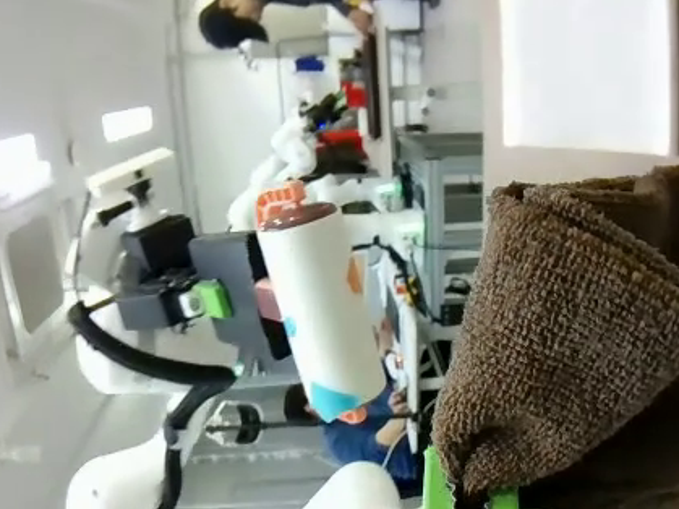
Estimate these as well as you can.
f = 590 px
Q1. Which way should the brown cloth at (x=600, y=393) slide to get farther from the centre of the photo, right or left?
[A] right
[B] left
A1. A

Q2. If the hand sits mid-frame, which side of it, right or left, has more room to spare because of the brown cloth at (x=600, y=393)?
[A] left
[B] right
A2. A

